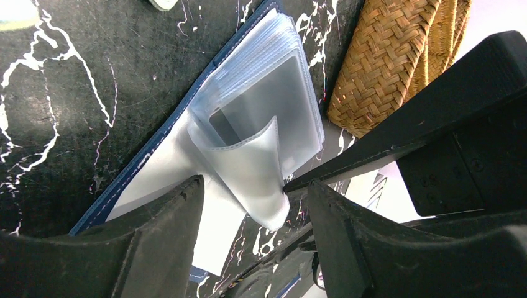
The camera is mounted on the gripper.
The lateral offset of the navy card holder at (273, 99) from the gripper fingertips is 1.0 centimeters right.
The fingertips would come level with the navy card holder at (273, 99) after a forward move of 3.2 centimeters.
